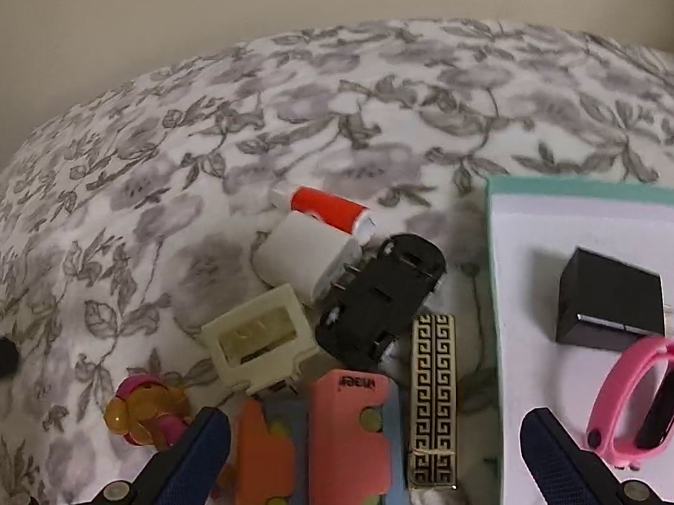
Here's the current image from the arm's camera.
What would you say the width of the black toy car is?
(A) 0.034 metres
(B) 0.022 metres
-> A
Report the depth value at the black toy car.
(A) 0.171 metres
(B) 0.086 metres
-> A
